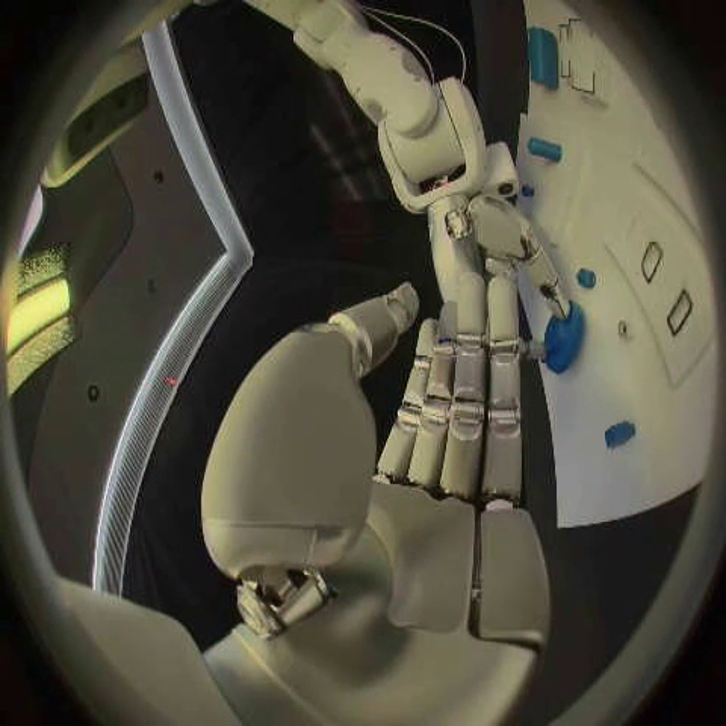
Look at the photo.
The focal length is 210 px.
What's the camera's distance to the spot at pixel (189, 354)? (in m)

1.12

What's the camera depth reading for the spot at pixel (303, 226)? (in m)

1.38

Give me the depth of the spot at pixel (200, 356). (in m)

1.20

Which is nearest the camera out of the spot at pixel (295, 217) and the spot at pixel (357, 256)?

spot at pixel (357, 256)

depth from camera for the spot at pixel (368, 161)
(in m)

0.94

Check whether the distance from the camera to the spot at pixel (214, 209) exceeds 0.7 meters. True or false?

true

